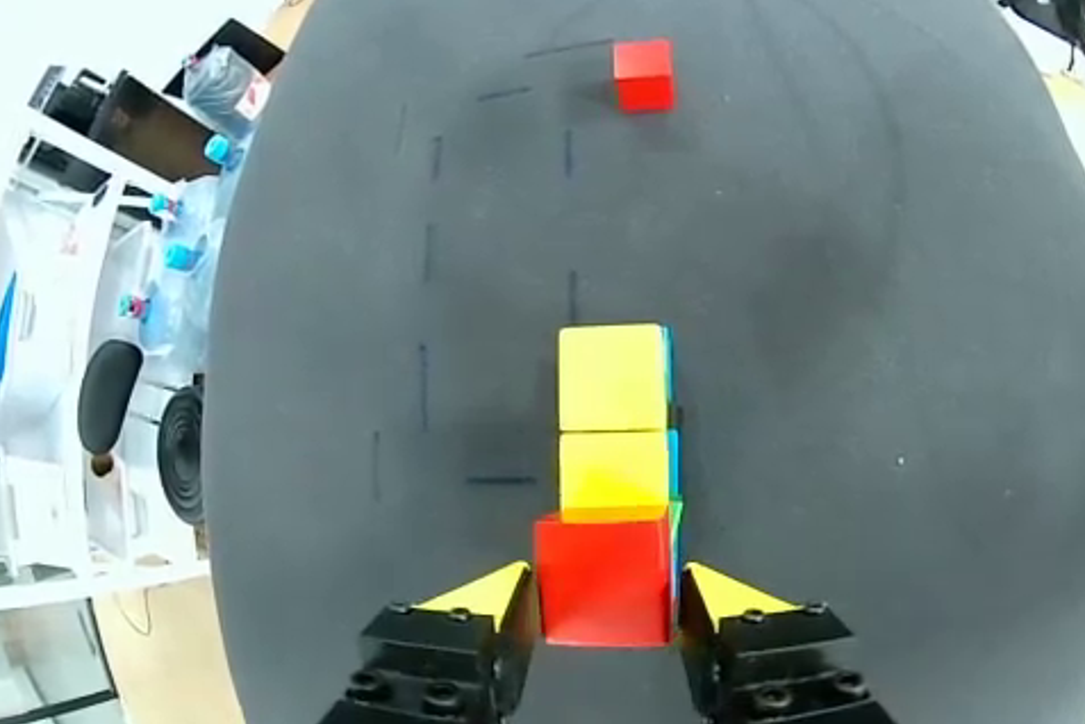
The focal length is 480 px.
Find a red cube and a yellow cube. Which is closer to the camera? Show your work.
Red cube: pixel (640, 60), depth ≈ 21.4 cm
Yellow cube: pixel (610, 365), depth ≈ 13.8 cm
Comparison: 13.8 < 21.4
Closer to the camera: yellow cube
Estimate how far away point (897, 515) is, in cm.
19.9
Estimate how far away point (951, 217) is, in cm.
20.9
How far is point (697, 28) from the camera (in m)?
0.245
